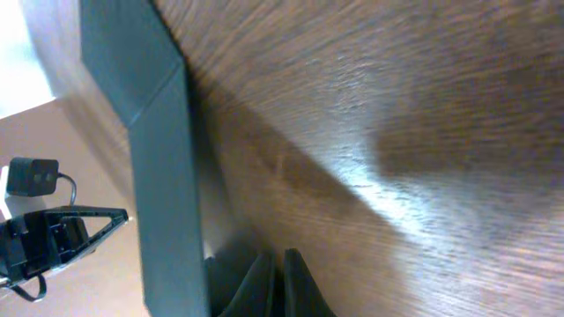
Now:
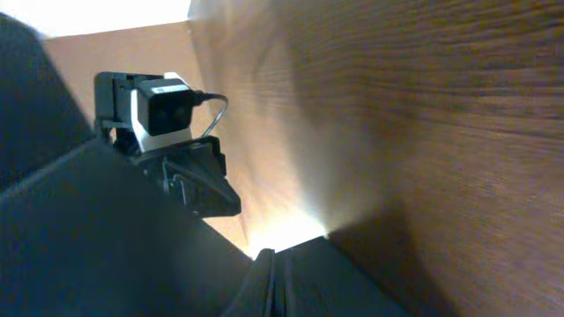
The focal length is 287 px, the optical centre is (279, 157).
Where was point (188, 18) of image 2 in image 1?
[53, 97]
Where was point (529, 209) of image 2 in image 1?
[243, 162]
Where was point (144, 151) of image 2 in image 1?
out of view
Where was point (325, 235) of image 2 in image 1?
[212, 253]
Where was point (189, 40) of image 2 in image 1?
[65, 119]
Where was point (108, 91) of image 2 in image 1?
out of view
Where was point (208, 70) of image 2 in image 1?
[90, 141]
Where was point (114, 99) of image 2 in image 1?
out of view
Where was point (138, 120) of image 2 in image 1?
out of view
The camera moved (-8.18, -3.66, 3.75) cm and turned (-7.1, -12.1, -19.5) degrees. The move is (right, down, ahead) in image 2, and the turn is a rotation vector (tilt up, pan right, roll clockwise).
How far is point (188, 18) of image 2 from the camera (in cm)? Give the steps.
Same point in image 1: (53, 97)
Lens distortion: small
Corrected for the turn = (53, 97) rotated by (7.1, 12.1, 19.5) degrees = (164, 11)
Disparity in x = 164 - 188 = -24 px
Pixels from centre = 164 - 279 = -115 px
Depth = (focal length · move right - pixels from centre · move ahead) / disparity = (287 · (-8.18) - (-115) · 3.75) / (-24) = (-2347.66 - (-431.25)) / (-24) = -1916.41 / (-24) = 79.9 cm
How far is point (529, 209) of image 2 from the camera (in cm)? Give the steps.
Same point in image 1: (243, 162)
Lens distortion: small
Corrected for the turn = (243, 162) rotated by (7.1, 12.1, 19.5) degrees = (309, 125)
Disparity in x = 309 - 529 = -220 px
Pixels from centre = 309 - 279 = 30 px
Depth = (focal length · move right - pixels from centre · move ahead) / disparity = (287 · (-8.18) - 30 · 3.75) / (-220) = (-2347.66 - 112.5) / (-220) = -2460.16 / (-220) = 11.2 cm
